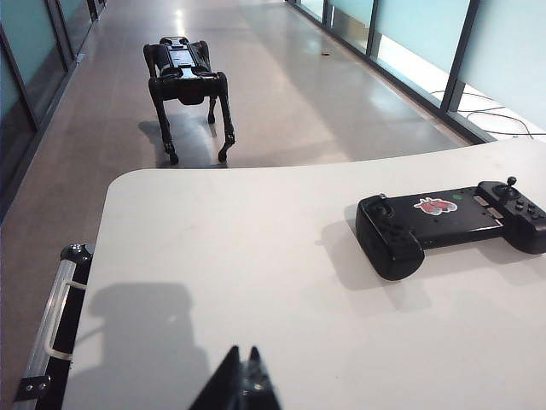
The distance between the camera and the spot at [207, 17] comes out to four thousand three hundred ninety-six millimetres.
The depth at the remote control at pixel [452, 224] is four hundred forty-eight millimetres.
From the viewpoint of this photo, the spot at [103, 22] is four thousand one hundred seven millimetres away.
